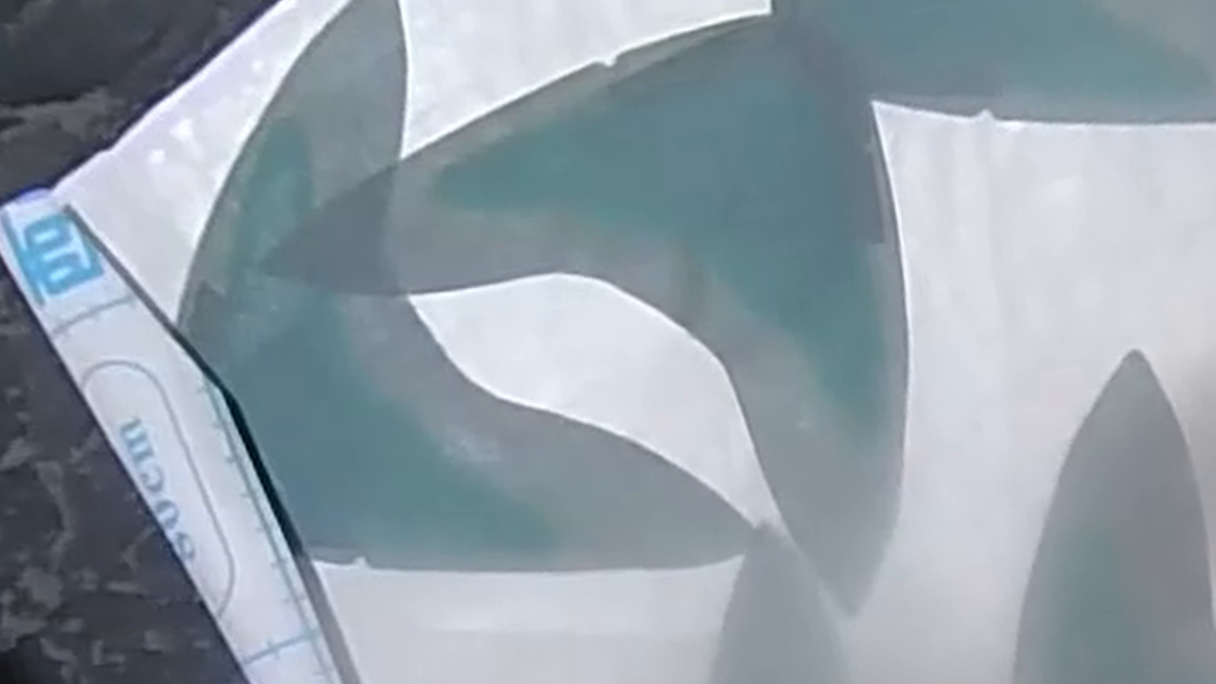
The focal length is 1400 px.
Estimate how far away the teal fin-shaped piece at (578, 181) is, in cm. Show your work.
Edges: (268, 263), (900, 263)
Real span ≈ 16.3 cm
Apparent span = 900 - 268 = 632 px
Depth = focal length · real span / apparent span = 1400 · 16.3 / 632 = 36.1 cm
